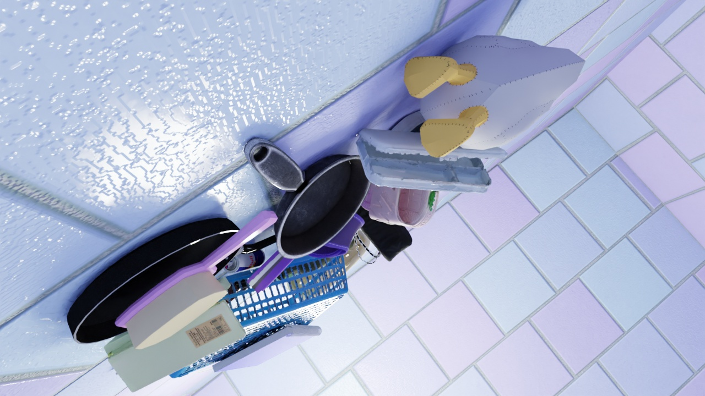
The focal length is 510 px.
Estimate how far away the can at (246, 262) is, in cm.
82.9
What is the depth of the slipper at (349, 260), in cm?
126.4
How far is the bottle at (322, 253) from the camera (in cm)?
111.0
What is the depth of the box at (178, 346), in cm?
74.7
